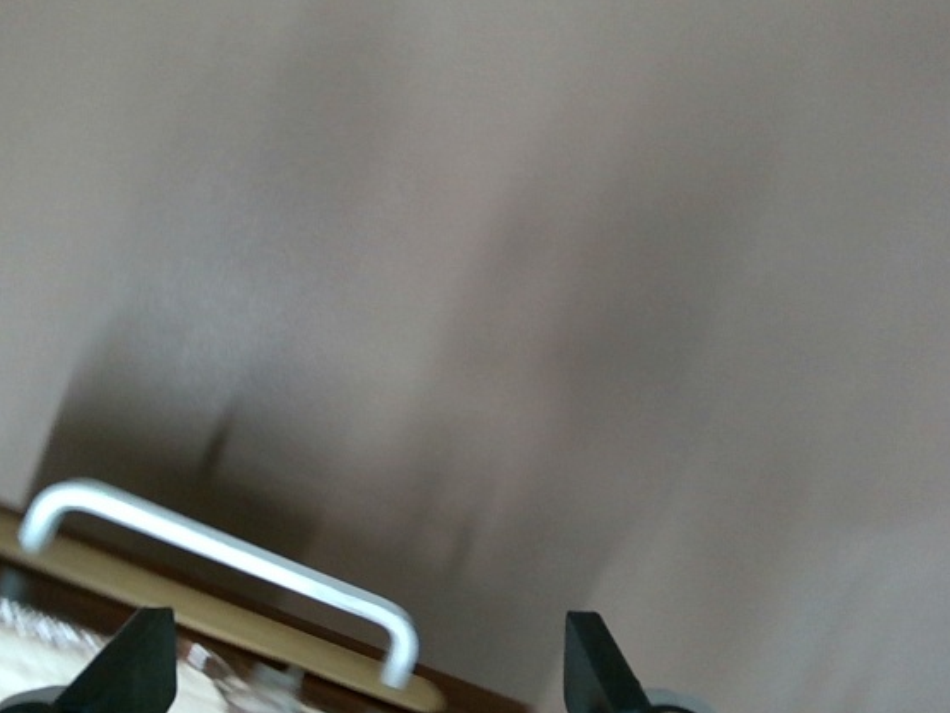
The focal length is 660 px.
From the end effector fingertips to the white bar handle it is 0.154 m.
